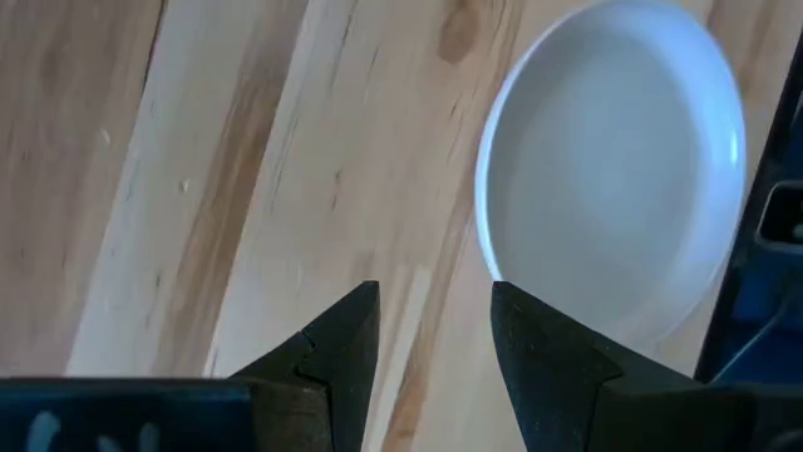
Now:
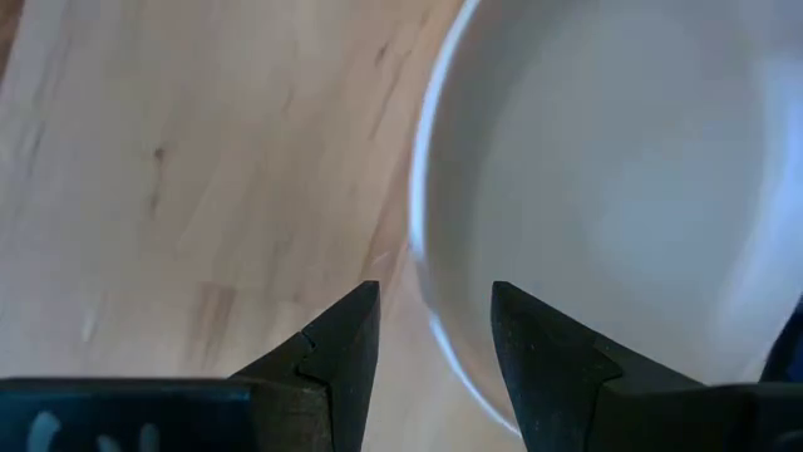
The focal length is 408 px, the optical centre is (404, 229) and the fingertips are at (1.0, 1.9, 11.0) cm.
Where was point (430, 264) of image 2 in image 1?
[490, 242]
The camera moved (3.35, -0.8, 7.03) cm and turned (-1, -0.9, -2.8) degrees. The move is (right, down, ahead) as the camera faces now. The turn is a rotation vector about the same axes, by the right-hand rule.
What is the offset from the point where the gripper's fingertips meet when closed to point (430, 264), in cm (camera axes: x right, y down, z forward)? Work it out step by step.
Match in image 1: (490, 242)
Lens distortion: small
With the camera's turn undone = (490, 242) rotated by (1, 0.9, 2.8) degrees = (496, 239)
Shift in x = 496 − 430 = 66 px
Pixels from centre = 496 − 404 = 92 px
Depth = (focal length × move right − pixels from centre × move ahead) ÷ shift = (408 × 3.35 − 92 × 7.03) ÷ 66 = (1366.8 − 646.76) ÷ 66 = 720.04 ÷ 66 = 10.9 cm
Right of the camera = (x − centre x) × depth ÷ focal length = (430 − 404) × 10.9 ÷ 408 = 0.7 cm
Down from the camera = (y − centre y) × depth ÷ focal length = (264 − 229) × 10.9 ÷ 408 = 0.9 cm
From the fingertips = (right, down, depth) − fingertips = (0.7, 0.9, 10.9) − (1.0, 1.9, 11.0) = (-0.3, -1.0, -0.1) cm
Between the fingers? yes
